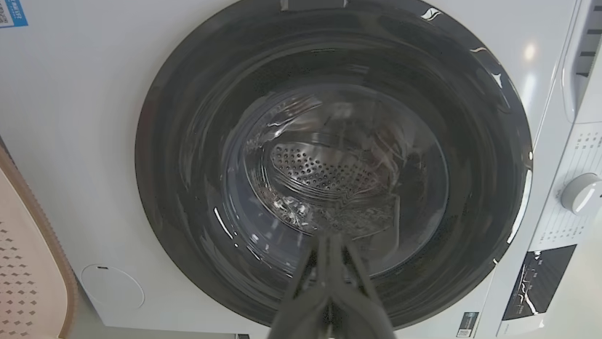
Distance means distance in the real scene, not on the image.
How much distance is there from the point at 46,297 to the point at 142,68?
1.083 feet

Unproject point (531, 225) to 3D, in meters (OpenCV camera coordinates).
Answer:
(0.337, 0.082, 0.487)

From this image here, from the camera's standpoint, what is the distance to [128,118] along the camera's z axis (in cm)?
48.9

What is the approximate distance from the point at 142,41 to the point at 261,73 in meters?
0.15

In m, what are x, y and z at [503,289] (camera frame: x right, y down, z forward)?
(0.337, 0.200, 0.551)

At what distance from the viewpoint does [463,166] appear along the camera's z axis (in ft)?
1.41

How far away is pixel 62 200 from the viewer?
577mm

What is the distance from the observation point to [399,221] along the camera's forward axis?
52.5 cm

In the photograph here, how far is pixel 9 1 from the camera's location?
1.442 feet

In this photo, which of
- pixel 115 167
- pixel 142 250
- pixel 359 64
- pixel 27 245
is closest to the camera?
pixel 359 64

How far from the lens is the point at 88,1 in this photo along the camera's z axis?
0.43m

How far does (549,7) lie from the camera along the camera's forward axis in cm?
35.7

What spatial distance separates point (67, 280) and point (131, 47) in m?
0.31

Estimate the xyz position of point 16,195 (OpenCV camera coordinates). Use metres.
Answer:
(-0.330, 0.030, 0.431)

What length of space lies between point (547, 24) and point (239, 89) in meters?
0.35

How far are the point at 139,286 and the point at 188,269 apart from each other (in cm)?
15.3

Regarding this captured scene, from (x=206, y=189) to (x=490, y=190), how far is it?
380 mm

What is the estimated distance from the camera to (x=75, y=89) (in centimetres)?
48.1

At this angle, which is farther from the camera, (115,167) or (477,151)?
(115,167)

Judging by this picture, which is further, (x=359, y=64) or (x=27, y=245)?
(x=27, y=245)

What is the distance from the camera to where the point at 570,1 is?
351 mm

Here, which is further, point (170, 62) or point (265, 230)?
point (265, 230)

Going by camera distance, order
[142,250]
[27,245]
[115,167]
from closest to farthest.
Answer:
[27,245], [115,167], [142,250]
